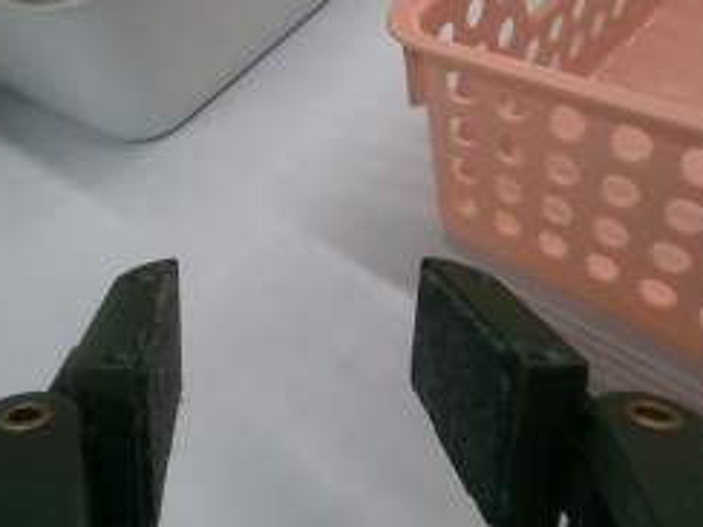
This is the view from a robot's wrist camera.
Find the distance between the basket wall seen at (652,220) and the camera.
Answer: around 16.4 centimetres
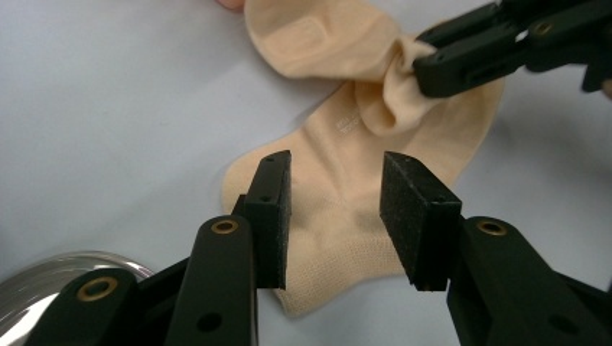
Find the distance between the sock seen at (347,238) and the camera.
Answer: around 14.2 centimetres
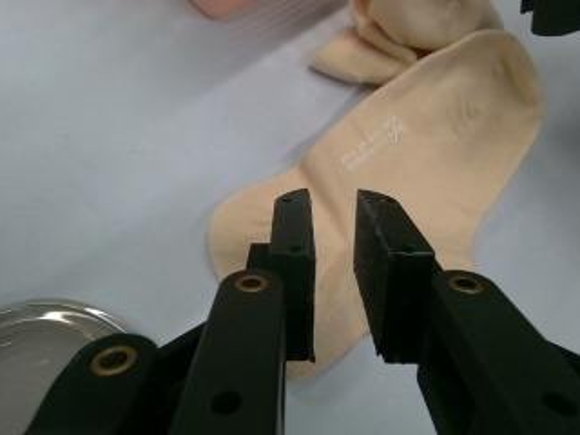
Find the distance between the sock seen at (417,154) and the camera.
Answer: around 18.7 centimetres
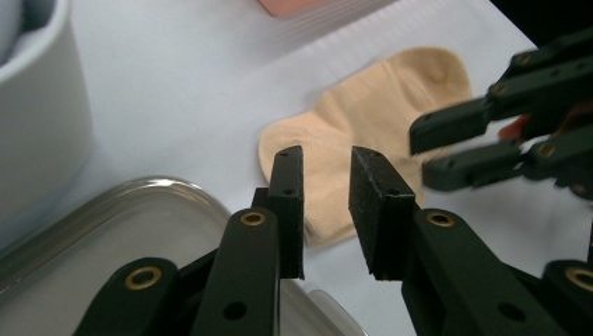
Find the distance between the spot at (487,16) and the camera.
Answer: around 36.9 centimetres
